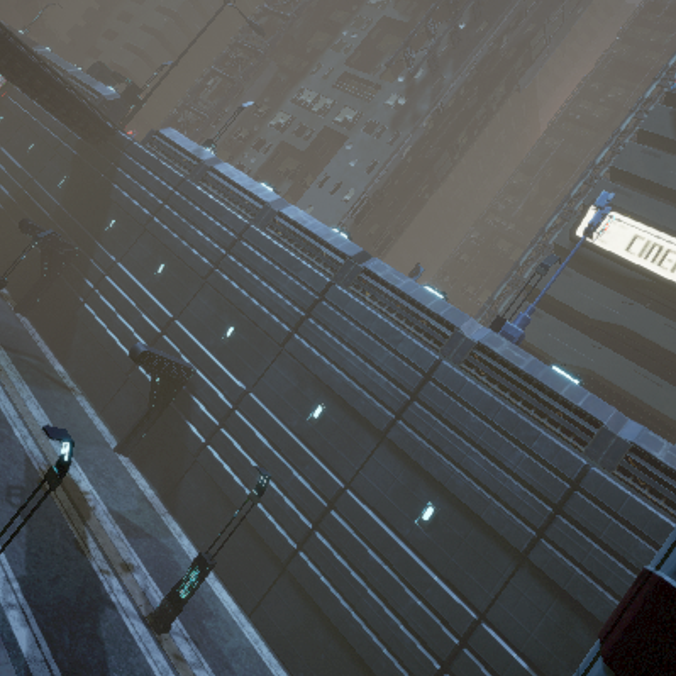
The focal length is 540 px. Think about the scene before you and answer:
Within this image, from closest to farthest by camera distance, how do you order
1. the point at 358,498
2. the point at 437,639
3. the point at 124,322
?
the point at 437,639 → the point at 358,498 → the point at 124,322

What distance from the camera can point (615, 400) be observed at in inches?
1189

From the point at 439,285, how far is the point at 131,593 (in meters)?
51.7

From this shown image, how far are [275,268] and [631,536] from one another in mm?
16876

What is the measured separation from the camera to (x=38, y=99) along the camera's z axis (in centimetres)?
2917

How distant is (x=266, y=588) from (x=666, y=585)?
17543 mm

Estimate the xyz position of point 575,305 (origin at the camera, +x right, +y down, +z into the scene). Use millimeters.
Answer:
(13400, -1987, 31077)

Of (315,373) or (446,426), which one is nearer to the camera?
(446,426)

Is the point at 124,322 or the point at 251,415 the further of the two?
the point at 124,322

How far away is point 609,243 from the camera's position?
31.0m

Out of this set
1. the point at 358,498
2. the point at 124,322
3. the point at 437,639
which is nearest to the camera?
the point at 437,639

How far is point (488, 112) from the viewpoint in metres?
49.3

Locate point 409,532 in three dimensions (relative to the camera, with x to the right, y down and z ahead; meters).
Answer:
(2.44, 6.66, 19.93)

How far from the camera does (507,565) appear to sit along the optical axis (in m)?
18.5

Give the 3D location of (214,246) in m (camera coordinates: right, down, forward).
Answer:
(-6.33, -4.75, 27.06)

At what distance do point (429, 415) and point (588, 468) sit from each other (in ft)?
17.8

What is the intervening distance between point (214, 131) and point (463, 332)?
36828mm

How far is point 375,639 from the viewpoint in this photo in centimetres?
1924

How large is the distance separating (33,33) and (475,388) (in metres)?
78.0

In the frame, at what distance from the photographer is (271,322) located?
24.4 metres

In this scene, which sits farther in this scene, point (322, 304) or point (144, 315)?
point (144, 315)

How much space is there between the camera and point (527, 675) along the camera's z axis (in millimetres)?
17399

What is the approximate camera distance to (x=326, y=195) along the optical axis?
4324 centimetres
